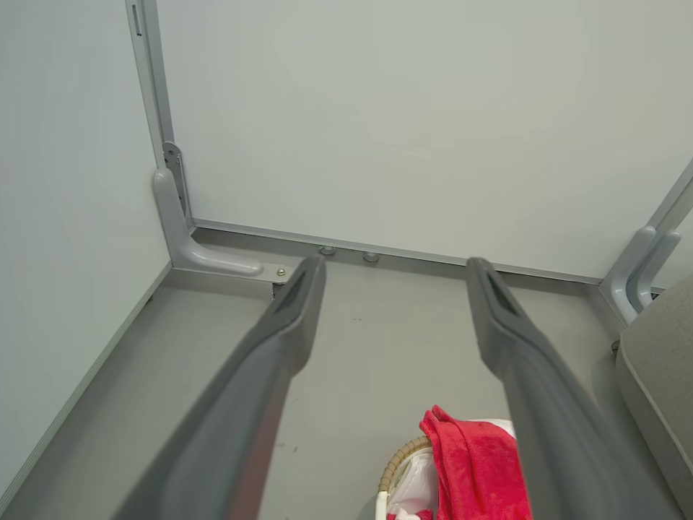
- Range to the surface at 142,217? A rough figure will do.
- Its depth is about 0.52 metres.
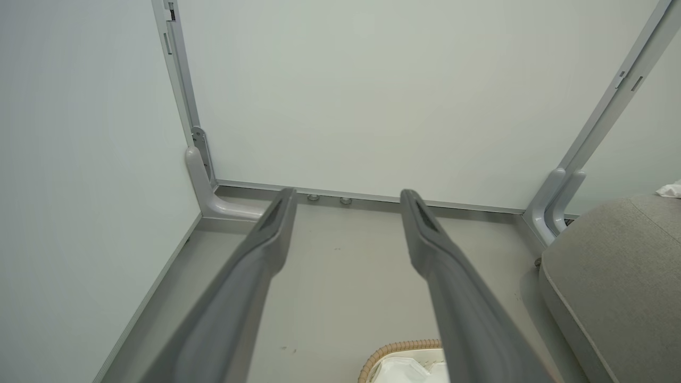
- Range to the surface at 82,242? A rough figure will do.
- Its depth is about 0.31 metres.
